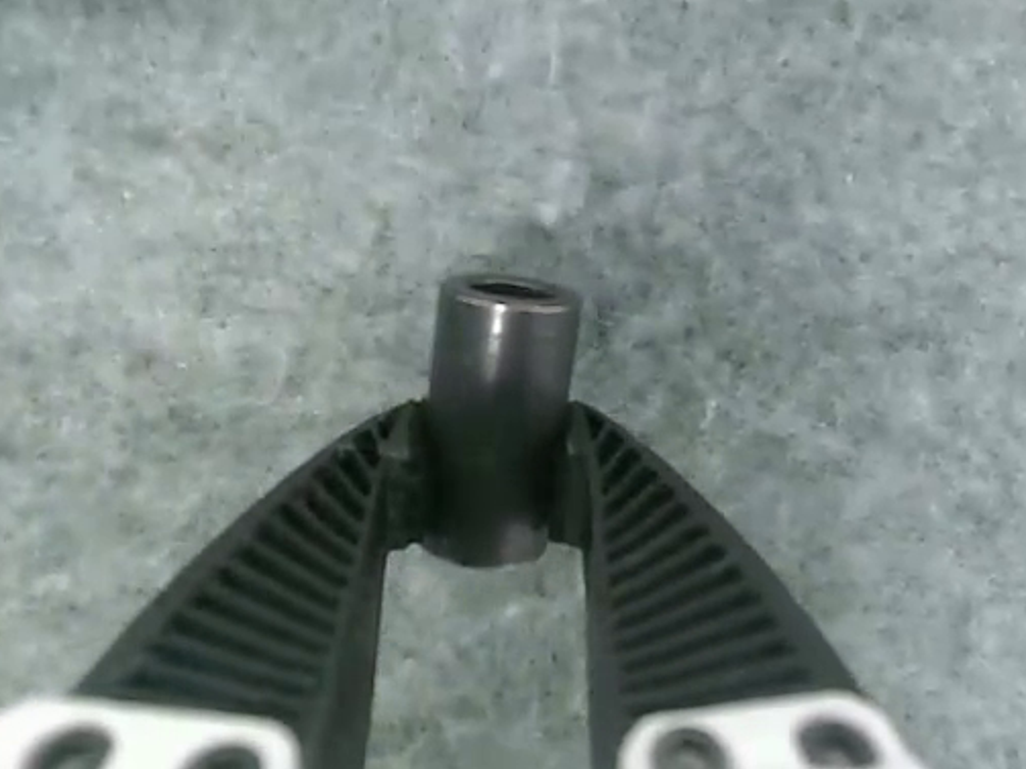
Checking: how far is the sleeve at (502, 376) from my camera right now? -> 12.0 cm
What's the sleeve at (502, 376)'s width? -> 1.9 cm
